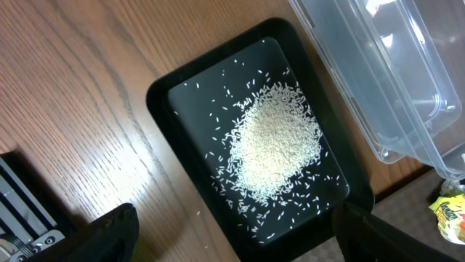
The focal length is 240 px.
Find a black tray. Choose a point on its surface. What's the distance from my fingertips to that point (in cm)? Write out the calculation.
Where the fingertips would meet: at (231, 215), depth: about 9.5 cm
Black tray: at (267, 48), depth: about 29.8 cm
Forward = object depth - fingertip depth = 29.8 - 9.5 = 20.3 cm
Right of the fingertips: about 4.2 cm
Down from the fingertips: about -13.9 cm
Straight-line distance = sqrt(forward^2 + right^2 + down^2) = sqrt(20.3^2 + 4.2^2 + (-13.9)^2) = 25.0 cm
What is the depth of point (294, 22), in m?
0.30
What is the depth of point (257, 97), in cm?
30.3
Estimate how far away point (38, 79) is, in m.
0.28
